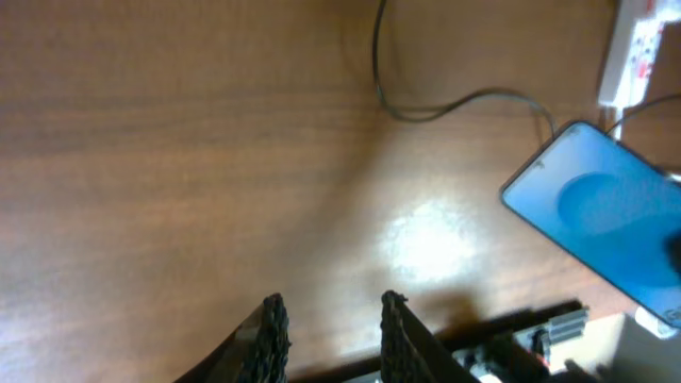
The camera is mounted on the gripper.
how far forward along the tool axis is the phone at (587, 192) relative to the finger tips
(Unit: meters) 0.136
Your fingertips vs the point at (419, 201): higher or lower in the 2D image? lower
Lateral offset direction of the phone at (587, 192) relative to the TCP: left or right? right
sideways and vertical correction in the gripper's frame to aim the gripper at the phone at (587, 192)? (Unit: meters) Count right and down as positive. 0.166, 0.028
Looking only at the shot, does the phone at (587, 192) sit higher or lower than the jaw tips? higher
